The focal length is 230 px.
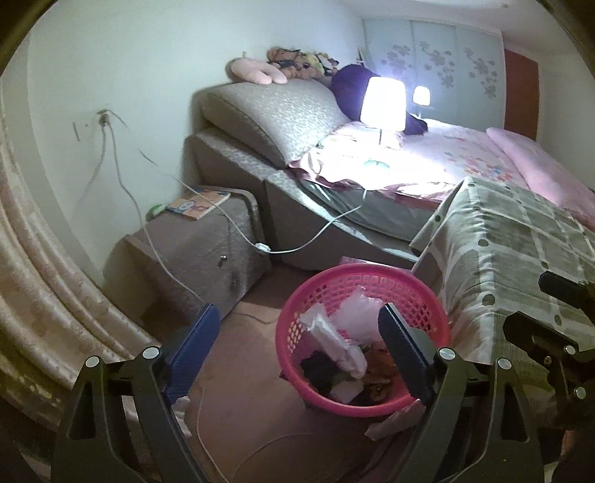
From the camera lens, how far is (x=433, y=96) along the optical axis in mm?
2433

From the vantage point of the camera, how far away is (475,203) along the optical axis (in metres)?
0.311

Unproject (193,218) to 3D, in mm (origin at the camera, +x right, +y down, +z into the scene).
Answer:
(-377, -104, 770)

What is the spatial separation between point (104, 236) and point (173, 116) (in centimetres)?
58.6

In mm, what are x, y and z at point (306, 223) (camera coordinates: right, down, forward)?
(33, -90, 866)

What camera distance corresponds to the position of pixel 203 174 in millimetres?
983

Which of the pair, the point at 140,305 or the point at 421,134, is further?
the point at 421,134

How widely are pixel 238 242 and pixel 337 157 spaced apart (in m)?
0.542

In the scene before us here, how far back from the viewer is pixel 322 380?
0.286 metres

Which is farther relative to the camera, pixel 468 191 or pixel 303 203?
pixel 303 203

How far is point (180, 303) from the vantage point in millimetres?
733

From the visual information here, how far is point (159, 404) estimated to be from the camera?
0.151 ft

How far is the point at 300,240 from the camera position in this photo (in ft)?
3.073

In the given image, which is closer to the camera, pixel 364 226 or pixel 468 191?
pixel 468 191

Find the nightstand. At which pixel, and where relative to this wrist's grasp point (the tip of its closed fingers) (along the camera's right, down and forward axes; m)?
(208,253), offset (-0.306, -0.014, 0.623)

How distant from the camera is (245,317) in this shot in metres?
0.937

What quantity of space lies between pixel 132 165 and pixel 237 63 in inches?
29.87

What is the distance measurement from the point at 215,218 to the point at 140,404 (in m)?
0.784
